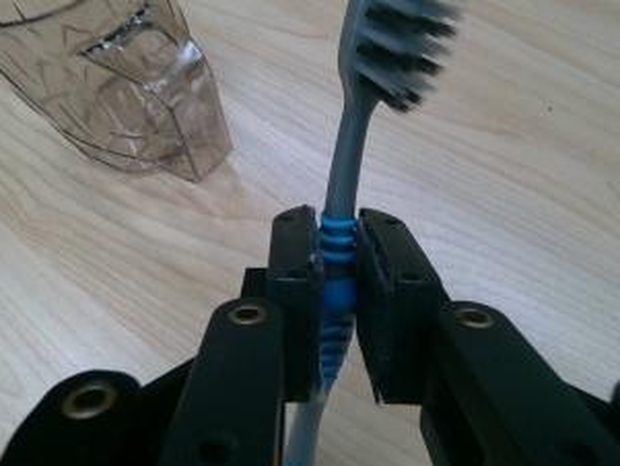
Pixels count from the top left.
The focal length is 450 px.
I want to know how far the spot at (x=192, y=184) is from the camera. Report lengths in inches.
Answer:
Roughly 8.6 inches.
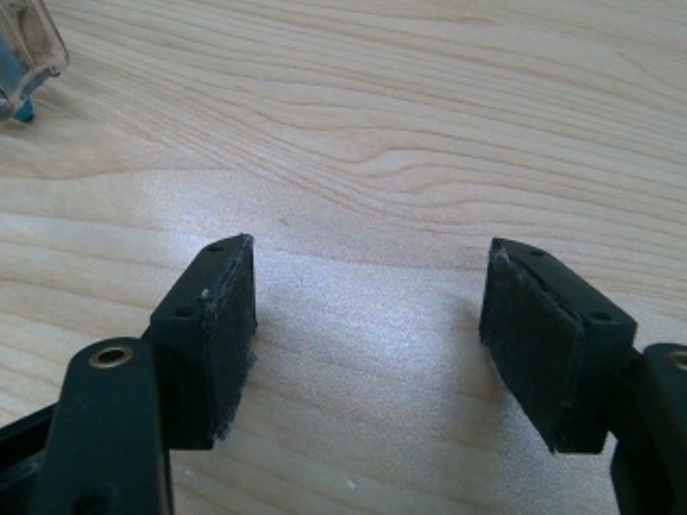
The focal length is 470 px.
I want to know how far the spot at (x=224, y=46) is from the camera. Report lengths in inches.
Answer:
Roughly 6.2 inches.
